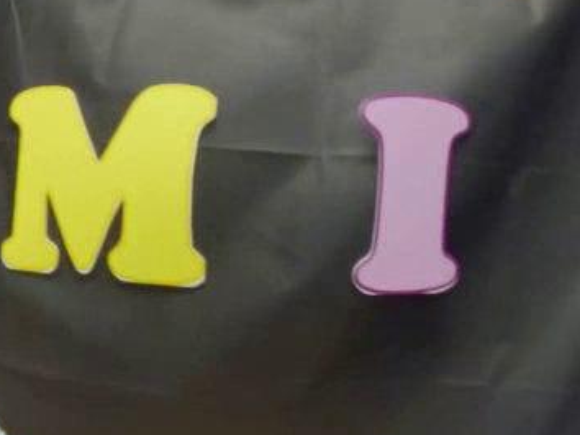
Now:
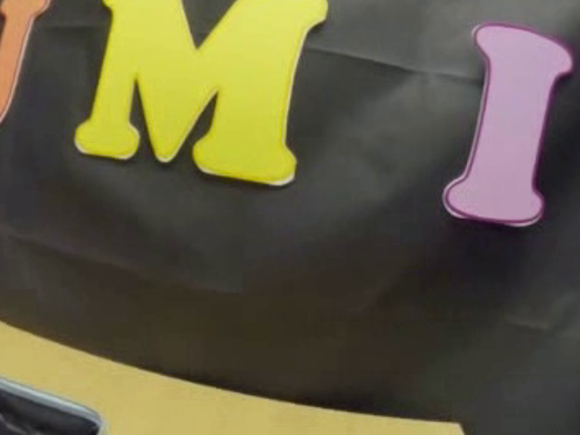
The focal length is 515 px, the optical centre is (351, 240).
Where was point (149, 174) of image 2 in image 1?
[72, 286]
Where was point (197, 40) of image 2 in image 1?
[98, 151]
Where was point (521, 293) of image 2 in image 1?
[452, 353]
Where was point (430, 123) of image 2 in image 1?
[330, 206]
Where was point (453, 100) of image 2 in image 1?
[350, 180]
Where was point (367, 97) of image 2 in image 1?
[266, 189]
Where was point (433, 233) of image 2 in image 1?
[350, 313]
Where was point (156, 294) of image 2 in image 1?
[98, 397]
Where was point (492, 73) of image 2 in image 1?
[385, 147]
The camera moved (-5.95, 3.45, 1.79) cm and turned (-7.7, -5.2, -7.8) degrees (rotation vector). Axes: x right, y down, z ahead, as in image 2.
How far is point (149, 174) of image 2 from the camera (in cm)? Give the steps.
Match in image 1: (72, 286)
Lens distortion: too large to triangulate
Estimated depth ≈ 72.9 cm
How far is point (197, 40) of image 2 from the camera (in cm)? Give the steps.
Match in image 1: (98, 151)
Lens distortion: too large to triangulate
Estimated depth ≈ 69.3 cm
